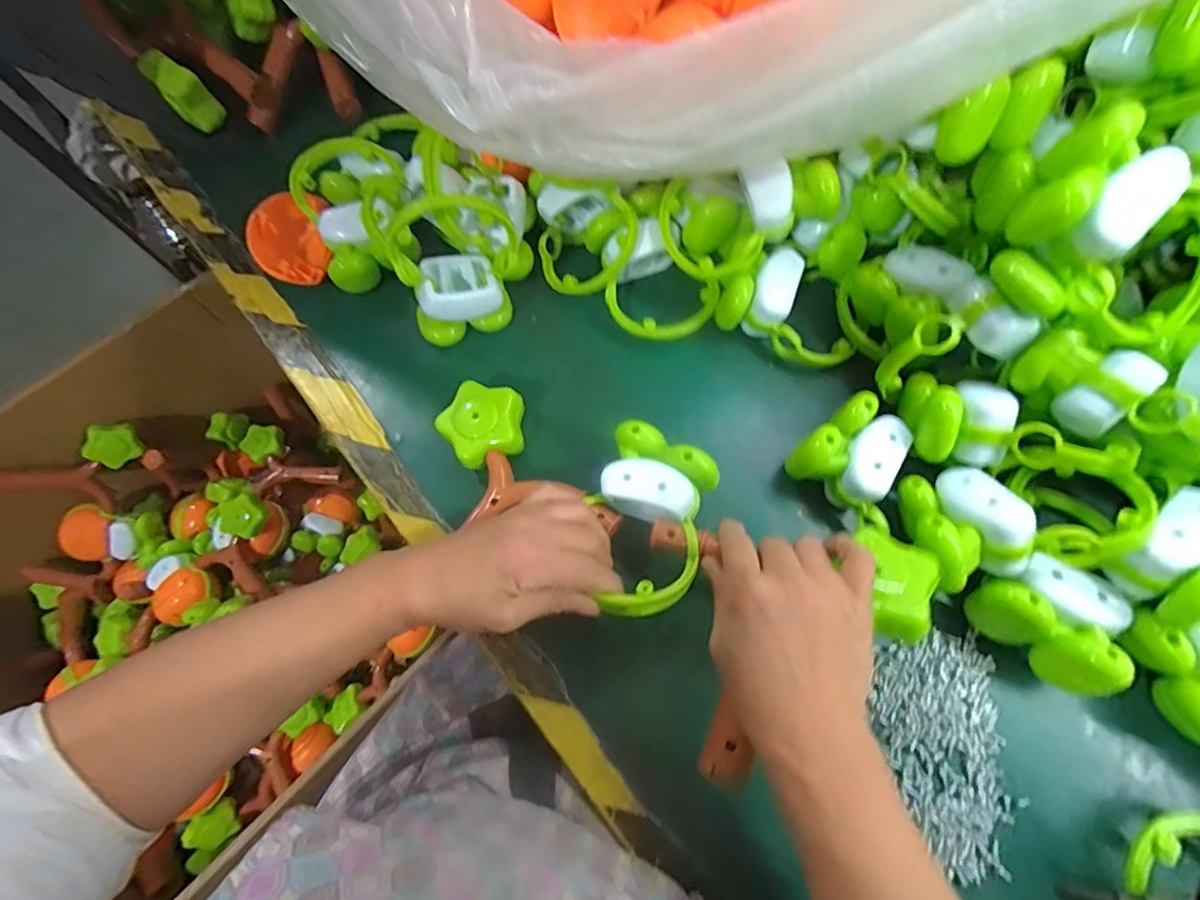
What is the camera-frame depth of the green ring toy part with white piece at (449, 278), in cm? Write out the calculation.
Opposite edges: (451, 193), (451, 346)
Real size parallel to the image plane ≈ 12.9 cm
Apparent size = 346 - 193 = 153 px
Focal length ≈ 520 px
Depth = focal length · real size / apparent size = 520 · 12.9 / 153 = 43.8 cm
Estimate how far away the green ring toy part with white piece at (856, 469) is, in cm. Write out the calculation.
Opposite edges: (799, 442), (889, 529)
Real size parallel to the image plane ≈ 9.2 cm
Apparent size = √((889 - 799)² + (529 - 442)²) = 125 px
Depth = focal length · real size / apparent size = 520 · 9.2 / 125 = 38.3 cm
